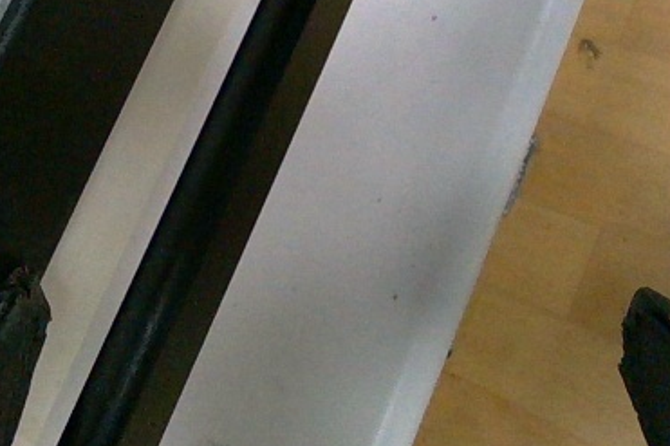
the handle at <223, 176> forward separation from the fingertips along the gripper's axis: 0.006 m
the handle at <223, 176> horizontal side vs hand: left
